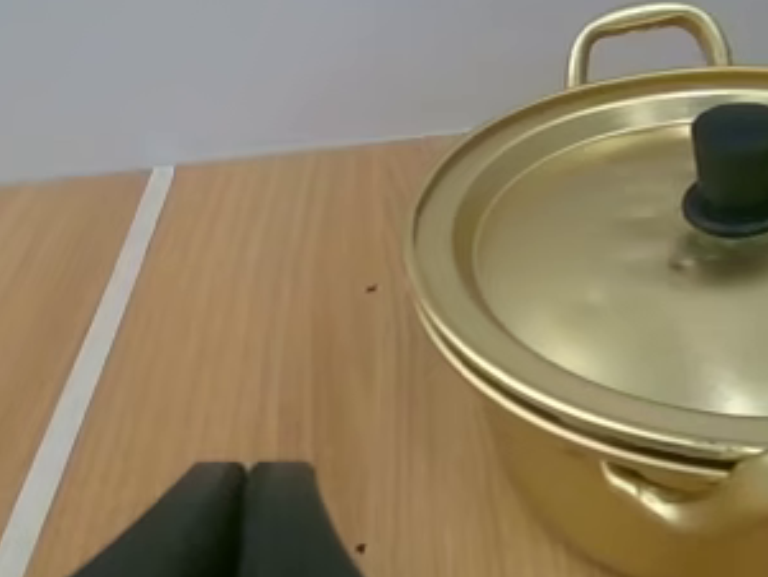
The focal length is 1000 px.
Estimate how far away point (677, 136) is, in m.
0.30
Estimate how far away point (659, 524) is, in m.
0.22
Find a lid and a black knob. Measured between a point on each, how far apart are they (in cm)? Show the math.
Lid: pixel (723, 264), depth ≈ 23.9 cm
Black knob: pixel (738, 195), depth ≈ 24.2 cm
Difference in the image plane ≈ 1.7 cm
Depth difference = 24.2 − 23.9 = 0.3 cm
Distance = √(difference in the image plane² + depth difference²) = √(1.7² + 0.3²) = 1.7 cm
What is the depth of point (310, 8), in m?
0.44
